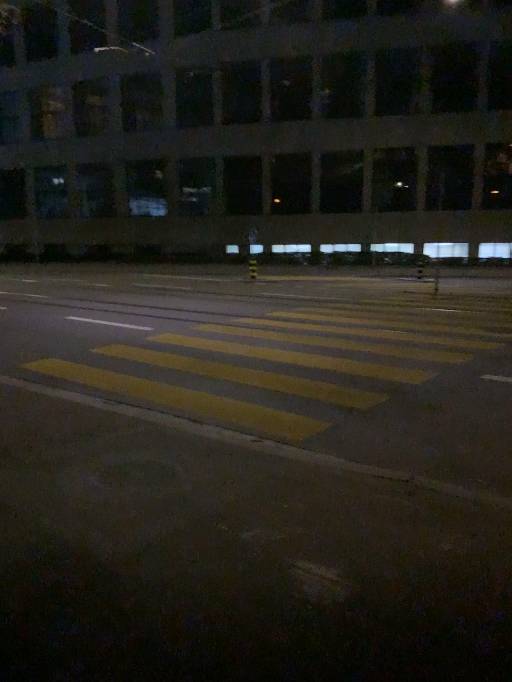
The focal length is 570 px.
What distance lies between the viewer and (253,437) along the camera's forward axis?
4758 mm

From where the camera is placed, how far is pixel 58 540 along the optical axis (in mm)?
2965

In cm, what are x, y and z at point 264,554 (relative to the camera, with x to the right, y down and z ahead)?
(4, 109, 280)

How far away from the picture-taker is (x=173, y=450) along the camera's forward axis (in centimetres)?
441

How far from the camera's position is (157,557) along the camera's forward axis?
110 inches

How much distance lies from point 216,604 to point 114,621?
42cm

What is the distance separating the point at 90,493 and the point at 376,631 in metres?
2.03

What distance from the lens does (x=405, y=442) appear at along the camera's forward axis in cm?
447

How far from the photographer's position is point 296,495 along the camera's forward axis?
3488mm

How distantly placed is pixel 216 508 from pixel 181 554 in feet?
1.72

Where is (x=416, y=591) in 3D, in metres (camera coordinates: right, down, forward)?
(0.69, 1.11, 2.45)

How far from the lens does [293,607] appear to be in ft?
7.78

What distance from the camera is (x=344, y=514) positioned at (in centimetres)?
320

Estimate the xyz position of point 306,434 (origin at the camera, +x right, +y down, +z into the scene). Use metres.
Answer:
(0.43, 0.85, 4.78)

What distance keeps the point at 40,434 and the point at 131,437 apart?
74 cm

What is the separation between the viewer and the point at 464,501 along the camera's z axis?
3.32m
